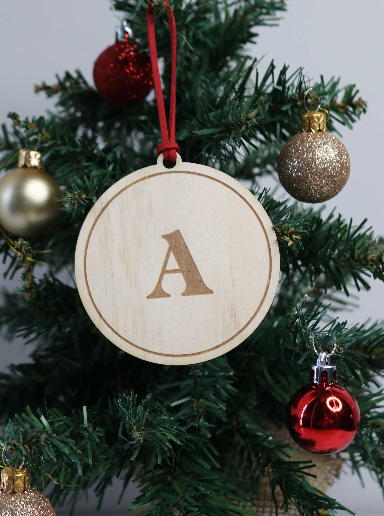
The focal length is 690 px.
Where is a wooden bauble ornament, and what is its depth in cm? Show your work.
Pixel: (177, 263)
Endpoints: (80, 291), (275, 234)
Size in pixels = sqrt((275 - 80)^2 + (291 - 234)^2) = 203 px
Physical size ≈ 9.0 cm
Depth = focal length * physical size / size in pixels = 690 * 9.0 / 203 = 30.6 cm
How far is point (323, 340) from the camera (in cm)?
29.4
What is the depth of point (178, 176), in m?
0.309
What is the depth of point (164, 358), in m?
0.300
